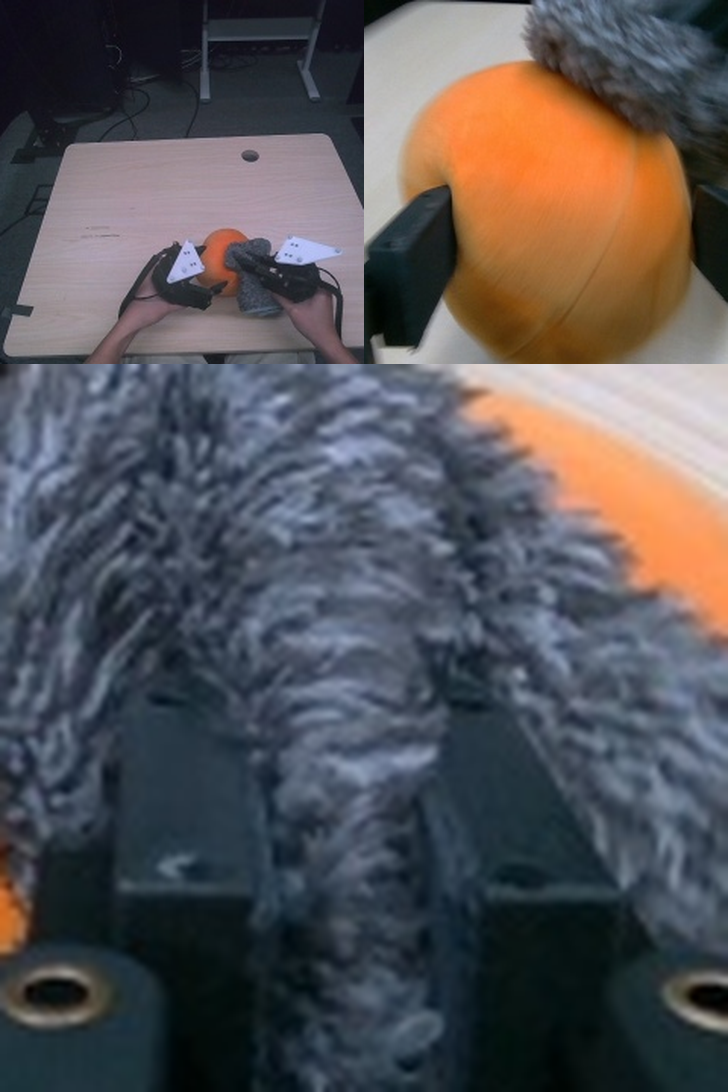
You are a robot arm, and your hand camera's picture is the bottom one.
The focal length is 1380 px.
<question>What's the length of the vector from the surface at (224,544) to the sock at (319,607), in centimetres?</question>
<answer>1.3 cm.</answer>
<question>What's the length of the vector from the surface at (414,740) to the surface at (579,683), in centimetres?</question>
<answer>3.0 cm.</answer>
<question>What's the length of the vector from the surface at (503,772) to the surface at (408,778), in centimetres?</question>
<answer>0.6 cm.</answer>
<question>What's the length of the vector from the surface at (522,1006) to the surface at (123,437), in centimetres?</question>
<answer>6.6 cm.</answer>
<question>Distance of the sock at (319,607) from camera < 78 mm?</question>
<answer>No.</answer>
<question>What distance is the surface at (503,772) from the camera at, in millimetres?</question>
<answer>89 mm.</answer>
